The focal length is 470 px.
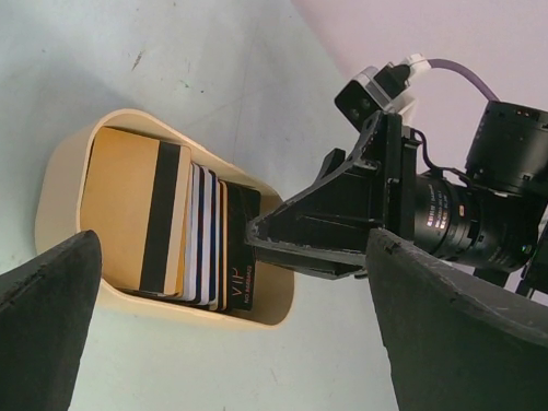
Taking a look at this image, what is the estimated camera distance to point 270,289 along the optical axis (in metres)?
0.35

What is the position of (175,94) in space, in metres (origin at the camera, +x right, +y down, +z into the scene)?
(-0.074, -0.084, 0.346)

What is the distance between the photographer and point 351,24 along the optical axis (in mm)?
586

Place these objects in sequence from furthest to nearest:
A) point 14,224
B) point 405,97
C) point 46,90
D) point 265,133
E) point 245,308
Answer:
point 265,133
point 405,97
point 245,308
point 46,90
point 14,224

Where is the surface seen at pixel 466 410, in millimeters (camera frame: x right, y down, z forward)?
(35, 37, 90)

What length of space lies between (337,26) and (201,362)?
45.1 cm

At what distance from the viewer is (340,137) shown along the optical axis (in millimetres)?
605

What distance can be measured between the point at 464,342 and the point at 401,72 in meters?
0.30

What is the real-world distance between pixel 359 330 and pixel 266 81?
0.29 m

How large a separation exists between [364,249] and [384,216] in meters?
0.02

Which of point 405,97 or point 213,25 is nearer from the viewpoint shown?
point 405,97

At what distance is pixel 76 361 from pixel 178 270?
125 millimetres

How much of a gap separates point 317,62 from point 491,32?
213mm

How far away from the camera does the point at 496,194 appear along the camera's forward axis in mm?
314

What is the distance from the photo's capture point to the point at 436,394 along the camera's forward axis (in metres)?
0.10

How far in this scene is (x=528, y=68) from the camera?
627 millimetres

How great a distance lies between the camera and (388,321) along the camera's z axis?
132 mm

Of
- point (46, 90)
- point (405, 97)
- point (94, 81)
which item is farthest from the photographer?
point (405, 97)

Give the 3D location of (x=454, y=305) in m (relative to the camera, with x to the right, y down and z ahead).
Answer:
(0.034, 0.019, 0.093)

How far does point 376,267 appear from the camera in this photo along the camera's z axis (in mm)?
141

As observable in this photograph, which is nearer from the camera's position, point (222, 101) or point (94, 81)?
point (94, 81)

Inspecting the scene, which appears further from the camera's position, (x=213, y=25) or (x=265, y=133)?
(x=265, y=133)

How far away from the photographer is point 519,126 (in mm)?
309
